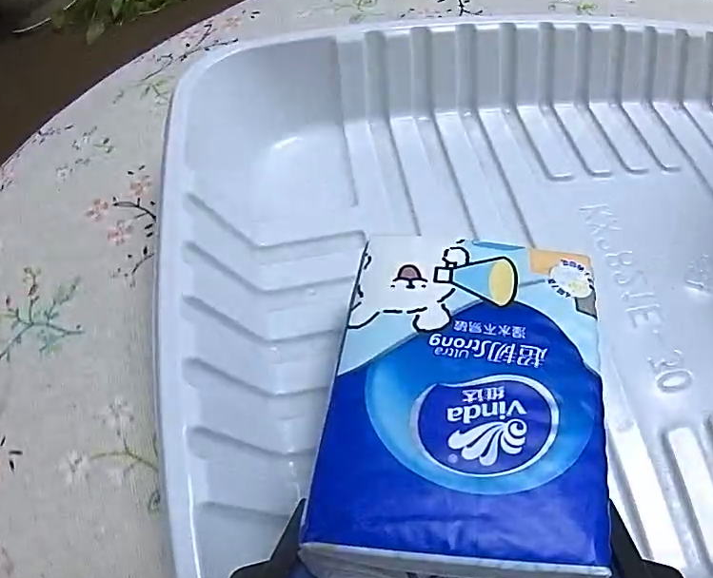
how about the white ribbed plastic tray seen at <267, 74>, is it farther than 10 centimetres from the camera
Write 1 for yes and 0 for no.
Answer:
1
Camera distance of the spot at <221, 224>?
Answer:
15.7 centimetres.
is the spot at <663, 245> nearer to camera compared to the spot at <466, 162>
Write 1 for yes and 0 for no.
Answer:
1
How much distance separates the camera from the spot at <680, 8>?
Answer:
25.4 centimetres.
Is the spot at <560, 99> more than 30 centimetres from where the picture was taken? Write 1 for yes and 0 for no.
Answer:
0
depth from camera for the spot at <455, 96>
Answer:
20.0 centimetres.
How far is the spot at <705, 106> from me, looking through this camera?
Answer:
20.2 centimetres.
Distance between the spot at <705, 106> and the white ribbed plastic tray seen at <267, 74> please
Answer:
17.1 centimetres.
